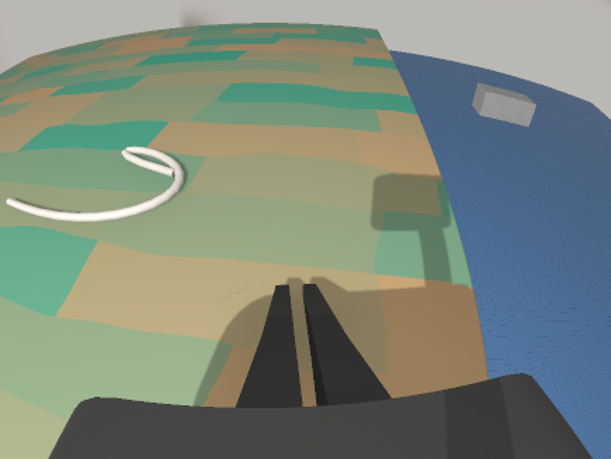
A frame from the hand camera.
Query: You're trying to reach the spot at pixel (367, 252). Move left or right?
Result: right
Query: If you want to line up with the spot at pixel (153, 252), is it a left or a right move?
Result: left
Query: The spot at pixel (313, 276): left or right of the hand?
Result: right
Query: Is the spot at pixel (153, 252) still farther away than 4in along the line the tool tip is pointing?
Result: no
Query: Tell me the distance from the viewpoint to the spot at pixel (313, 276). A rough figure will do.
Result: 7in
